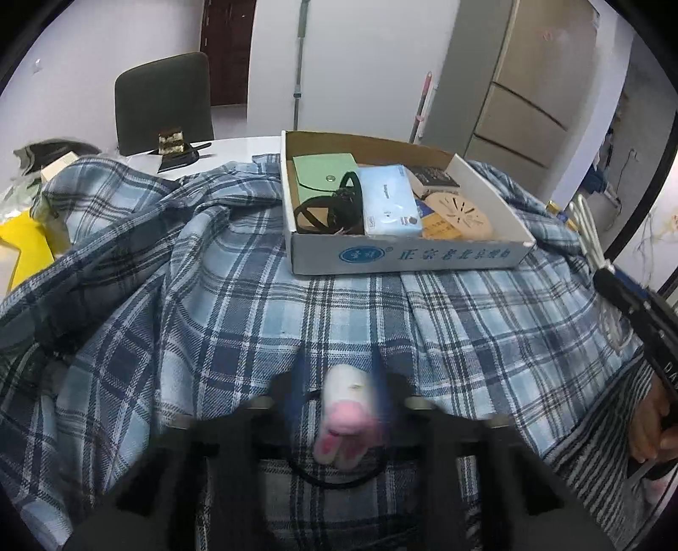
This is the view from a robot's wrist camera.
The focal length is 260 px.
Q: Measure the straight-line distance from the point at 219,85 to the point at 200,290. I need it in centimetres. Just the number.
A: 390.4
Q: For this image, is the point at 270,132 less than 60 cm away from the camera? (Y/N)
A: N
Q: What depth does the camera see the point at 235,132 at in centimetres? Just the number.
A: 228.1
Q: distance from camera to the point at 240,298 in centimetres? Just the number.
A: 16.4
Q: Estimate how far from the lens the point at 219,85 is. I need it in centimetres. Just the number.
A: 247.9
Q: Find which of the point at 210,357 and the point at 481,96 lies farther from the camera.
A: point at 481,96
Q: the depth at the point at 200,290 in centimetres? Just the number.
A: 15.4
